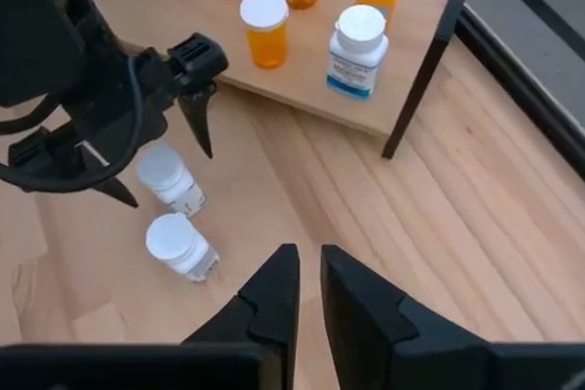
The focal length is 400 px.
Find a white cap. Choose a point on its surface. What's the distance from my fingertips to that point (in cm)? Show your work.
Where the fingertips would meet: at (312, 257), depth ≈ 10.9 cm
White cap: at (262, 7), depth ≈ 37.3 cm
Forward = object depth − fingertip depth = 37.3 − 10.9 = 26.4 cm
Right of the fingertips ≈ -2.1 cm
Down from the fingertips ≈ -18.8 cm
Straight-line distance = √(forward² + right² + down²) = √(26.4² + (-2.1)² + (-18.8)²) = 32.5 cm
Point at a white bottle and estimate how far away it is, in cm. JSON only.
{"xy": [358, 41], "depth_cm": 33.2}
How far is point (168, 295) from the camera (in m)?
0.391
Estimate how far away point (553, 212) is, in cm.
39.4
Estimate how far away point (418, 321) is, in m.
0.064
